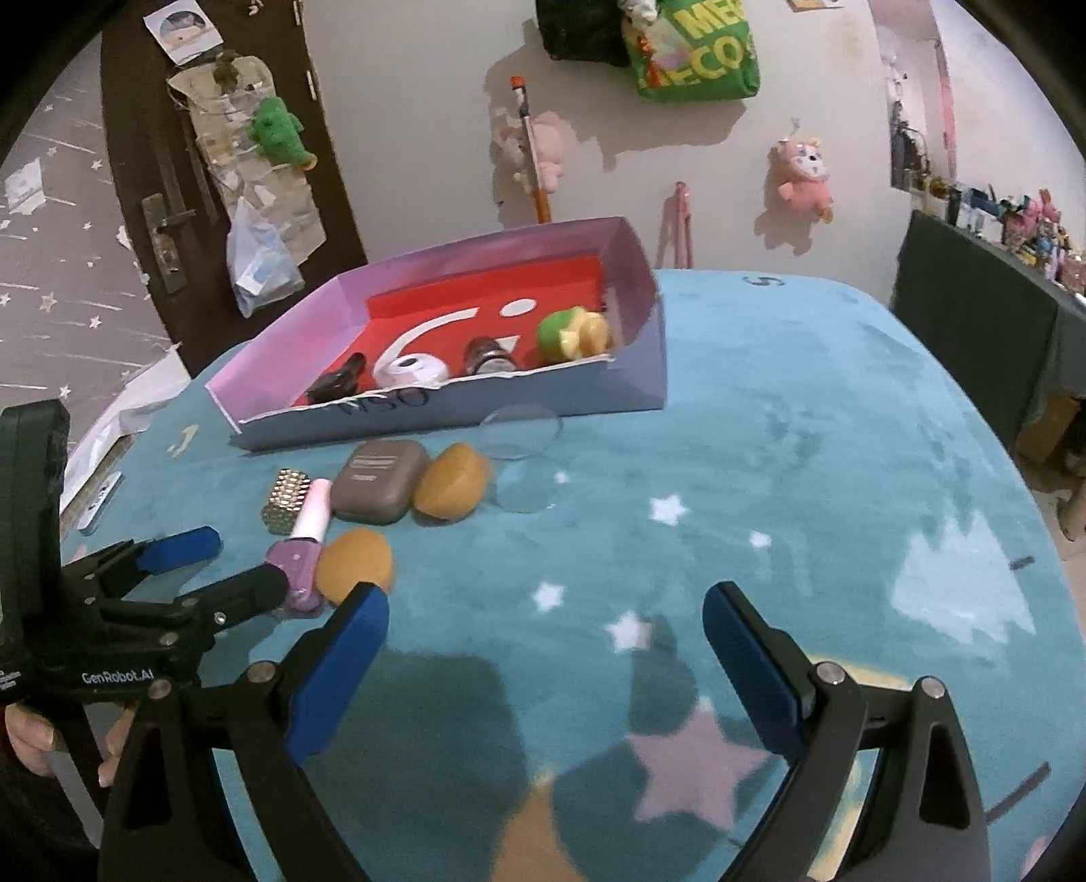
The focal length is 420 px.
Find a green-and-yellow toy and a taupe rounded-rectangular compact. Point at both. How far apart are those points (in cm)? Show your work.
Green-and-yellow toy: pixel (574, 333), depth ≈ 24.2 cm
Taupe rounded-rectangular compact: pixel (381, 480), depth ≈ 19.4 cm
Offset across the image ≈ 13.2 cm
Depth offset = 24.2 - 19.4 = 4.8 cm
Straight-line distance = √(offset across the image² + depth offset²) = √(13.2² + 4.8²) = 14.0 cm
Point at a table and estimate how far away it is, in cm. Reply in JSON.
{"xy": [849, 421], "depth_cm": 18.8}
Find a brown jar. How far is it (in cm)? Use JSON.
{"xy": [489, 355], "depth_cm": 24.1}
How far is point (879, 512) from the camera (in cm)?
14.4
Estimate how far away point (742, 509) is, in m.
0.164
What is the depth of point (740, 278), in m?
0.356
